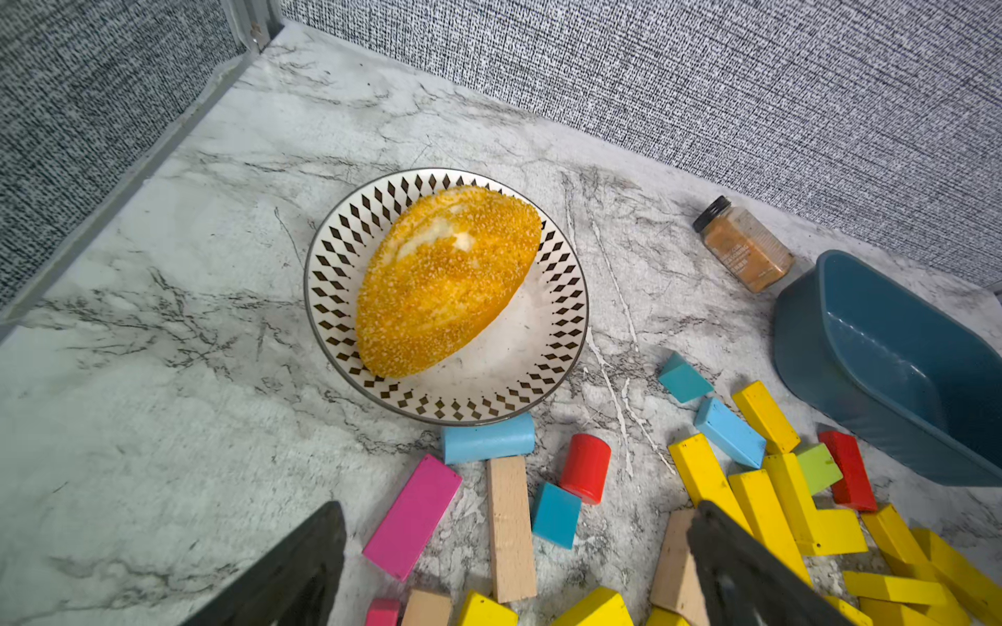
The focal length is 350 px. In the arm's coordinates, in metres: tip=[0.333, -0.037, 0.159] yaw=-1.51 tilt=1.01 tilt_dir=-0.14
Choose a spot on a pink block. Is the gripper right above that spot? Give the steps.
Pink block: pixel (413, 515)
Where the gripper would land: (443, 523)
Offset right in the image: about -0.020 m
Offset up in the image: about 0.004 m
Image right, in the arm's axes = (cos(yaw), sin(yaw)) = (cos(-1.51), sin(-1.51)) = (0.061, -0.998)
Image up, in the arm's axes = (-sin(yaw), cos(yaw)) = (0.998, 0.061)
Move = offset right * image right + offset up * image up = -0.020 * (0.061, -0.998) + 0.004 * (0.998, 0.061) = (0.003, 0.020) m
Target = tip + move = (0.333, -0.037) + (0.003, 0.020) = (0.336, -0.017) m
Distance to move = sqrt(0.003^2 + 0.020^2) = 0.02022 m
Lined up (within 0.02 m)? 0.02022 >= 0.02, so no
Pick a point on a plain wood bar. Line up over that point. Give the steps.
Plain wood bar: pixel (509, 526)
Where the gripper would land: (443, 523)
Offset right in the image: about 0.039 m
Offset up in the image: about -0.001 m
Image right, in the arm's axes = (cos(yaw), sin(yaw)) = (cos(-1.51), sin(-1.51)) = (0.061, -0.998)
Image up, in the arm's axes = (-sin(yaw), cos(yaw)) = (0.998, 0.061)
Move = offset right * image right + offset up * image up = 0.039 * (0.061, -0.998) + (-0.001) * (0.998, 0.061) = (0.001, -0.039) m
Target = tip + move = (0.333, -0.037) + (0.001, -0.039) = (0.334, -0.076) m
Distance to move = sqrt(0.001^2 + (-0.039)^2) = 0.039 m
Lined up before the move (within 0.02 m)? 0.039 >= 0.02, so no
